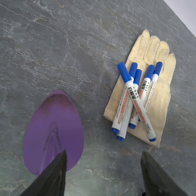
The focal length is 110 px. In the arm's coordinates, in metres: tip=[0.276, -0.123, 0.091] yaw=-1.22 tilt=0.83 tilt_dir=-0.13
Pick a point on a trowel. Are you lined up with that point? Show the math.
Trowel: at (54, 128)
Spot straight below the gripper: (81, 149)
Gap right in the image ≈ -0.034 m
Gap up in the image ≈ 0.024 m
Image right, in the arm's axes = (cos(yaw), sin(yaw)) = (cos(-1.22), sin(-1.22)) = (0.344, -0.939)
Image up, in the arm's axes = (-sin(yaw), cos(yaw)) = (0.939, 0.344)
Move = gap right · image right + gap up · image up = -0.034 · (0.344, -0.939) + 0.024 · (0.939, 0.344) = (0.011, 0.040) m
Target = tip + move = (0.276, -0.123) + (0.011, 0.040) = (0.287, -0.083) m
Distance to move = √(0.011² + 0.040²) = 0.041 m
Lined up (within 0.02 m)? 0.041 ≥ 0.02, so no
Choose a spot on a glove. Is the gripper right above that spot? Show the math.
Glove: at (154, 49)
Spot straight below the gripper: (81, 149)
Gap right in the image ≈ 0.174 m
Gap up in the image ≈ 0.194 m
Image right, in the arm's axes = (cos(yaw), sin(yaw)) = (cos(-1.22), sin(-1.22)) = (0.344, -0.939)
Image up, in the arm's axes = (-sin(yaw), cos(yaw)) = (0.939, 0.344)
Move = gap right · image right + gap up · image up = 0.174 · (0.344, -0.939) + 0.194 · (0.939, 0.344) = (0.242, -0.097) m
Target = tip + move = (0.276, -0.123) + (0.242, -0.097) = (0.518, -0.220) m
Distance to move = √(0.242² + (-0.097)²) = 0.261 m
Lined up (within 0.02 m)? 0.261 ≥ 0.02, so no
